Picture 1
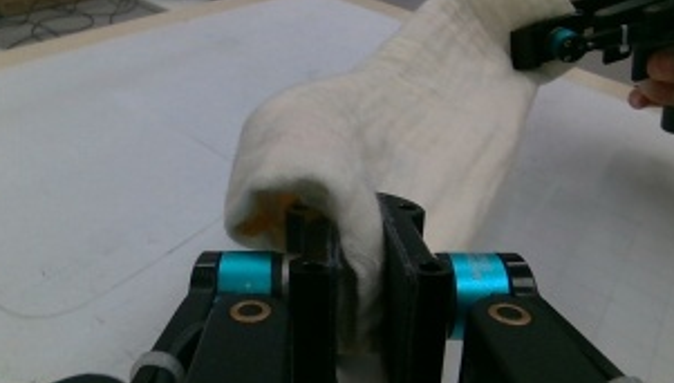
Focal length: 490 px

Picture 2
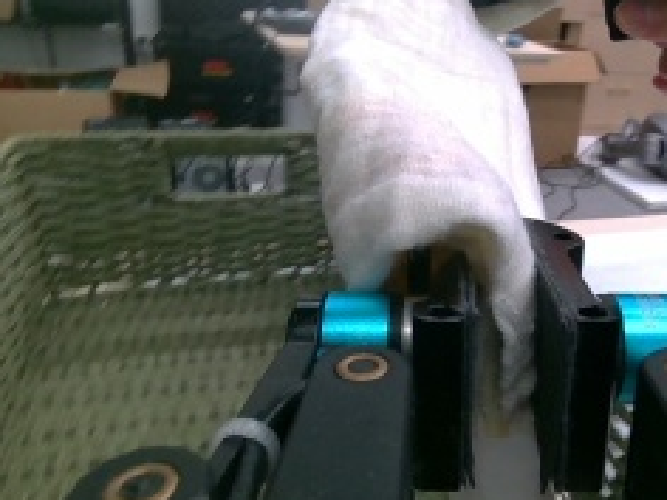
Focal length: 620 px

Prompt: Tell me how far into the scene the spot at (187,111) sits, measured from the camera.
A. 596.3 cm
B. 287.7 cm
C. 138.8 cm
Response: B. 287.7 cm

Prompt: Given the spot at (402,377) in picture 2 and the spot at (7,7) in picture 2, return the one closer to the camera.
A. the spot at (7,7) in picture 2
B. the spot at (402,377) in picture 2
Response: B. the spot at (402,377) in picture 2

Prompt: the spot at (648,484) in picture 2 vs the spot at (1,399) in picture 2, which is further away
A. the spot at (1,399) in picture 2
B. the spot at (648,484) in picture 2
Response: A. the spot at (1,399) in picture 2

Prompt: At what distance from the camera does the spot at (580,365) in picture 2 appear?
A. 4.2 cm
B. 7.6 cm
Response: B. 7.6 cm

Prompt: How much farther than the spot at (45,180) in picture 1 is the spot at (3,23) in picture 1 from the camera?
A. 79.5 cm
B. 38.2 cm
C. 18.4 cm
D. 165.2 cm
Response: D. 165.2 cm

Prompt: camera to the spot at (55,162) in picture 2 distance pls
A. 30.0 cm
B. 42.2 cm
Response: B. 42.2 cm

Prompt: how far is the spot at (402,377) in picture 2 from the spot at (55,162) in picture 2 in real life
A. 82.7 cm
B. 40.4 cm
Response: B. 40.4 cm

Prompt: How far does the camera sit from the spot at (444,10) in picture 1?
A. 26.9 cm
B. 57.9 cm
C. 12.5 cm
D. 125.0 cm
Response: A. 26.9 cm

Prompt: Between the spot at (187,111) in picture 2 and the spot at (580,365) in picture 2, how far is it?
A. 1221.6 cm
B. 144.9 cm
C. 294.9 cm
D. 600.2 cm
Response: C. 294.9 cm

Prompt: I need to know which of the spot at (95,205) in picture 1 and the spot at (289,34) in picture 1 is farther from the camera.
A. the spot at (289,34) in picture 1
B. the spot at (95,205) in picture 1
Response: A. the spot at (289,34) in picture 1

